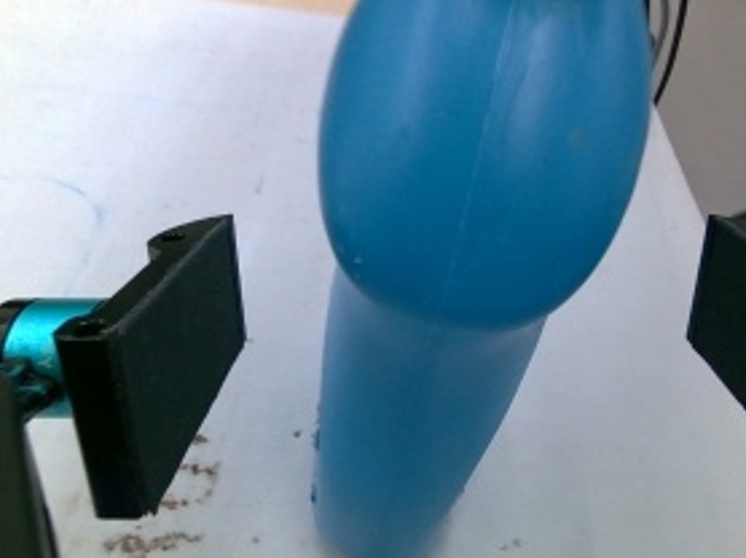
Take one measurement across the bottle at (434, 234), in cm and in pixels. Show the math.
True span ≈ 4.4 cm
Edges: (329, 233), (611, 237)
Span in pixels = √((611 − 329)² + (237 − 233)²) = 282 px
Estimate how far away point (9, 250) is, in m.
0.25
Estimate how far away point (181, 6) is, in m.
0.40
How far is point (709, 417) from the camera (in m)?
0.24
